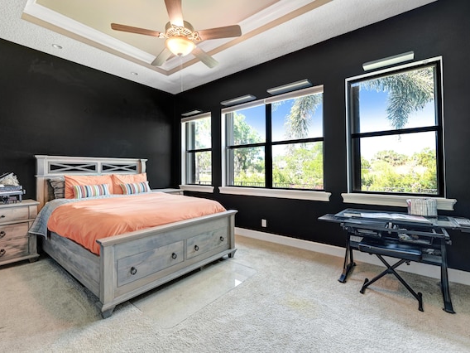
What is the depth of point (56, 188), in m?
3.430
